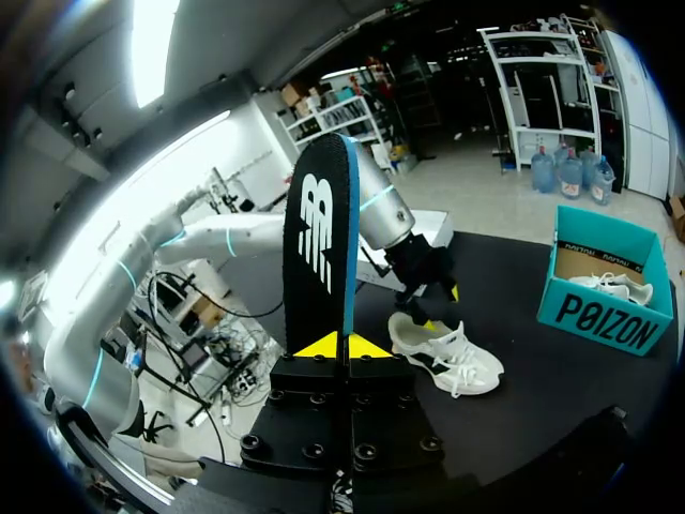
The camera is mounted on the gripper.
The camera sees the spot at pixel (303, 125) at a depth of 4433 millimetres.
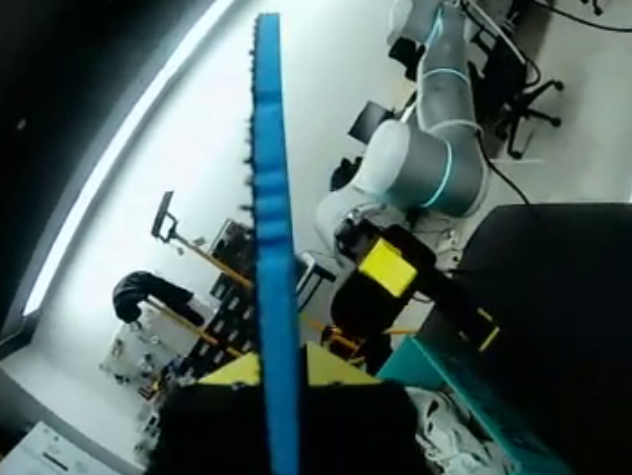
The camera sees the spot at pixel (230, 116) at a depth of 3045 millimetres.
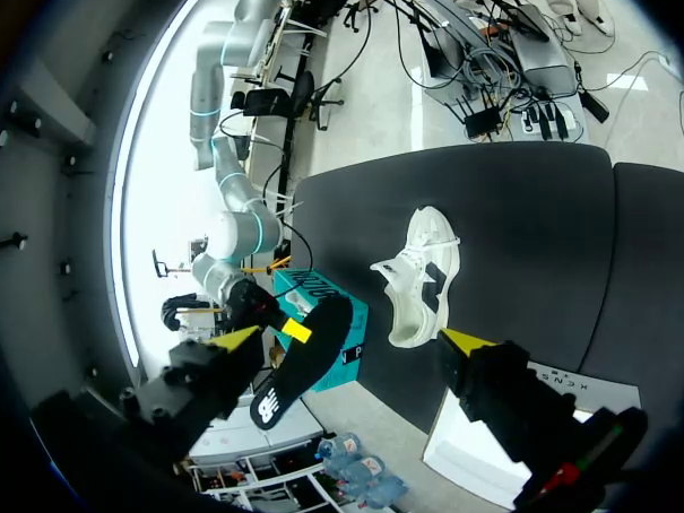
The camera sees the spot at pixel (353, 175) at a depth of 738 millimetres.
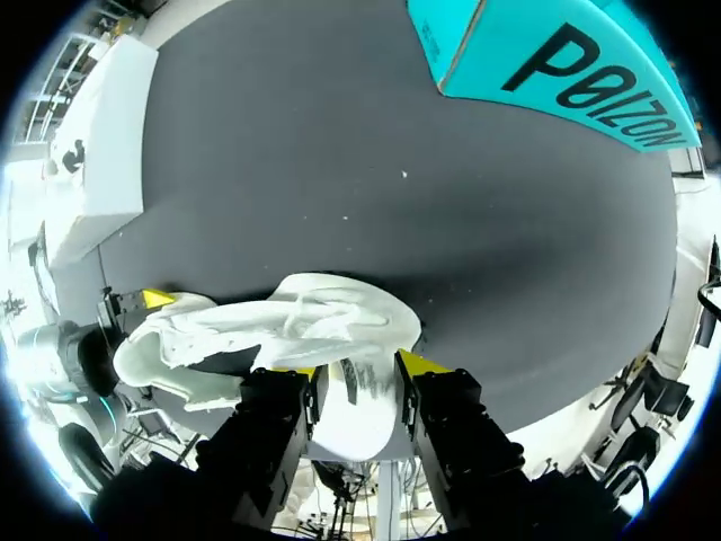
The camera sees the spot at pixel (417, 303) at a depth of 203 millimetres.
